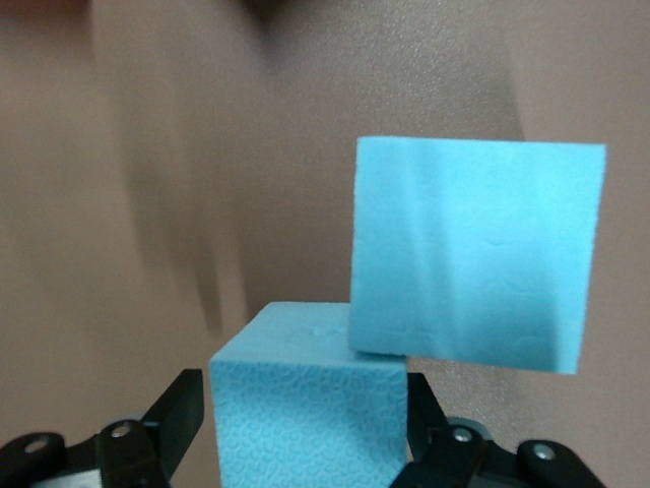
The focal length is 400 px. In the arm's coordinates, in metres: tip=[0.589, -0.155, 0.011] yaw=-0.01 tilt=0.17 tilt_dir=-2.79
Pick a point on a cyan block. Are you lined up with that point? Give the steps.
Cyan block: pixel (310, 411)
Where the gripper would land: (303, 397)
Error right in the picture ≈ 0.014 m
Error up in the picture ≈ 0.023 m (measured parallel to the ground, though from here the point appears below the landing spot)
Picture right, in the arm's axes = (cos(yaw), sin(yaw)) = (cos(-0.01), sin(-0.01)) = (1.000, -0.010)
Picture up, in the arm's axes = (-sin(yaw), cos(yaw)) = (0.010, 1.000)
Move = error right × picture right + error up × picture up = 0.014 × (1.000, -0.010) + 0.023 × (0.010, 1.000) = (0.014, 0.023) m
Goal = tip + move = (0.589, -0.155) + (0.014, 0.023) = (0.603, -0.132) m
Distance to move = √(0.014² + 0.023²) = 0.027 m
Lined up (within 0.02 m)? 0.027 ≥ 0.02, so no
